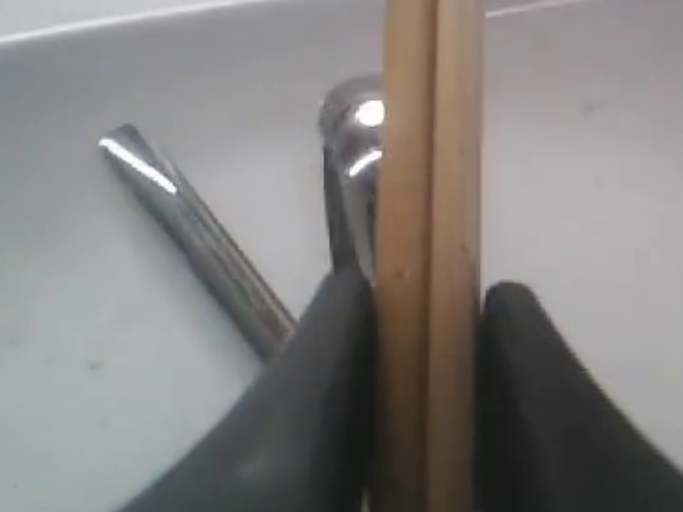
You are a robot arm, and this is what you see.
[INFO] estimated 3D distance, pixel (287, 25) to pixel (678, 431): 13.1 cm.
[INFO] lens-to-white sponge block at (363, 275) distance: No white sponge block in this image.
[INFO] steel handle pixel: (201, 235)
